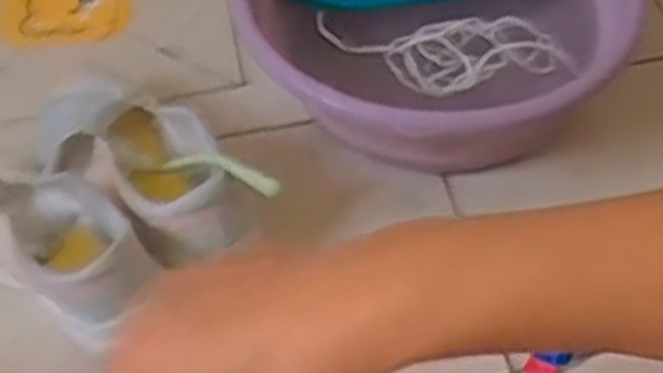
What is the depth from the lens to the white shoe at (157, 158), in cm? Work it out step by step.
Edges: (54, 90), (244, 238)
True size across the view ~ 20.4 cm
Apparent size = sqrt((244 - 54)**2 + (238 - 90)**2) = 241 px
Focal length ~ 980 px
Distance = focal length * true size / apparent size = 980 * 20.4 / 241 = 83.0 cm
